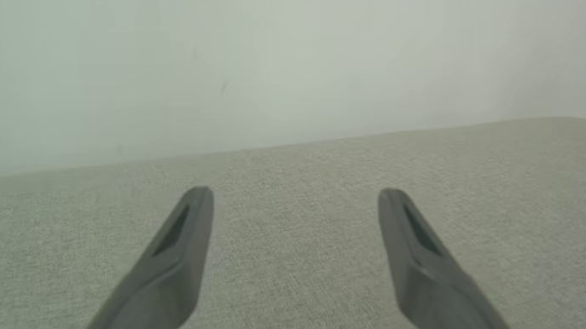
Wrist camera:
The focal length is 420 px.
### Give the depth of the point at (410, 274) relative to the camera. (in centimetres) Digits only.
7.9

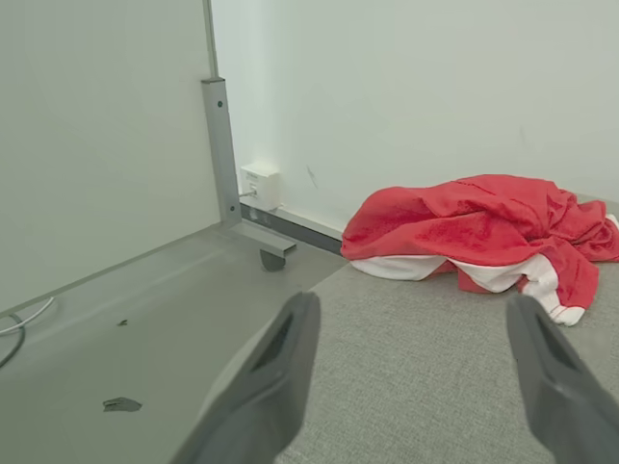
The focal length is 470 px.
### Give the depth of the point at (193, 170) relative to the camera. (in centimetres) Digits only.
98.0

